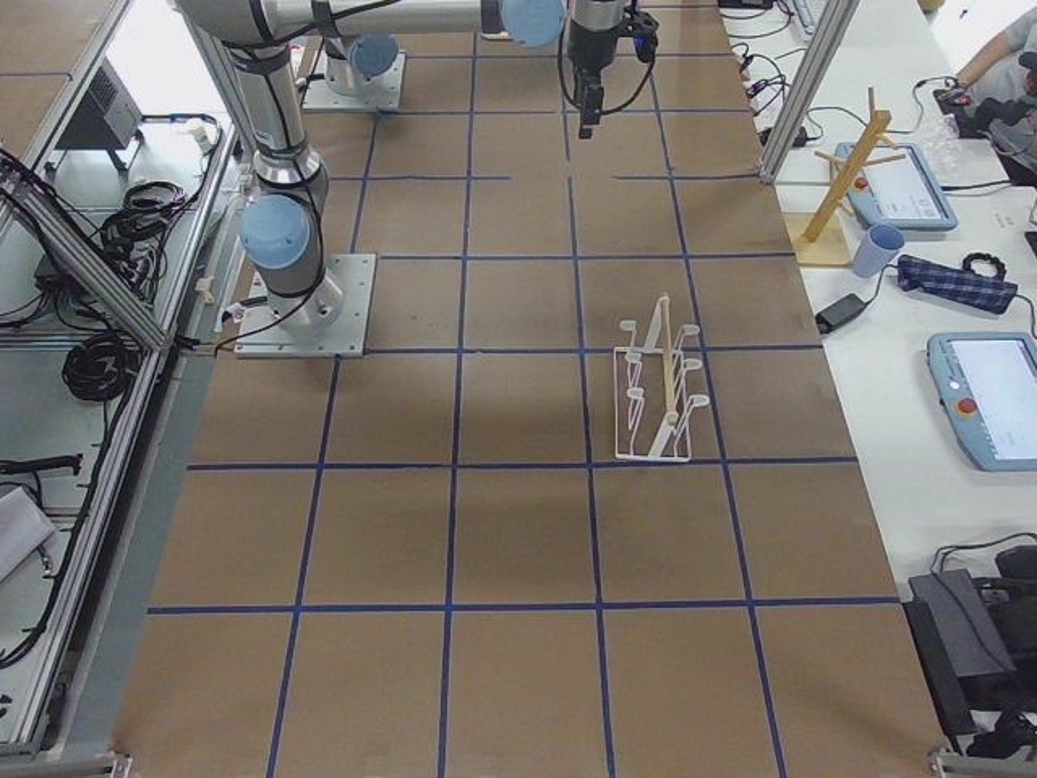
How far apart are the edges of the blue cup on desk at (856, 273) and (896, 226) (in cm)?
12.5
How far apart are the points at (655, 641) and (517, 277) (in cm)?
74.1
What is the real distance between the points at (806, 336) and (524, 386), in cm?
57.0
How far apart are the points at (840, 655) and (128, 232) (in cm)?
246.6
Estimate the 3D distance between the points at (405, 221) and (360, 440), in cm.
53.6
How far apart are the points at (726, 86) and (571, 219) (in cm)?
64.7
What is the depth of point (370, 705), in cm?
88.1
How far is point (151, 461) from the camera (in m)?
1.945
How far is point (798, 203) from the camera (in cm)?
147.7
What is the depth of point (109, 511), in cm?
171.9
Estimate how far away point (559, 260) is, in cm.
129.3
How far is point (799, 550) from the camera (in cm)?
98.1
